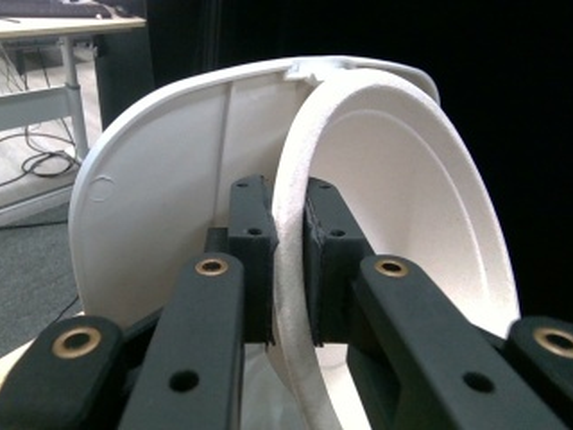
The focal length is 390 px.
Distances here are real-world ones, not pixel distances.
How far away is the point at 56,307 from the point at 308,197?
4.481 ft

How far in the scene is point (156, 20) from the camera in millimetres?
1416

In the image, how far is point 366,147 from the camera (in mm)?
181

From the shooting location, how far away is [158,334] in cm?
5.8

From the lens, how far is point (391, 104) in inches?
6.64

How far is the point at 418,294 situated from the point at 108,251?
0.091 m

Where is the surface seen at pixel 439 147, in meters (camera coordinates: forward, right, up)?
(0.192, 0.072, 0.032)

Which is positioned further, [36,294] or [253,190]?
[36,294]

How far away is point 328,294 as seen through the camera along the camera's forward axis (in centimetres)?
8.6

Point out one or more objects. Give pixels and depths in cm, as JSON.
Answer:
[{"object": "white bowl", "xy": [414, 205], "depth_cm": 20.5}]

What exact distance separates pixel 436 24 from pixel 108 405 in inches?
38.74

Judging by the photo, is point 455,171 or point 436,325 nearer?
point 436,325

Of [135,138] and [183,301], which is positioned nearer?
[183,301]

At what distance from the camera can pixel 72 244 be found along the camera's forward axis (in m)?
0.107

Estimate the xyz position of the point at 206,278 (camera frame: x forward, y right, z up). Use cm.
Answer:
(7.1, -1.5, -1.2)

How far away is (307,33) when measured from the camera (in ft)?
4.120

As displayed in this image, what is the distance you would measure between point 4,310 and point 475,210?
1.400 m

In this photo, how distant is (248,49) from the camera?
143.1 centimetres
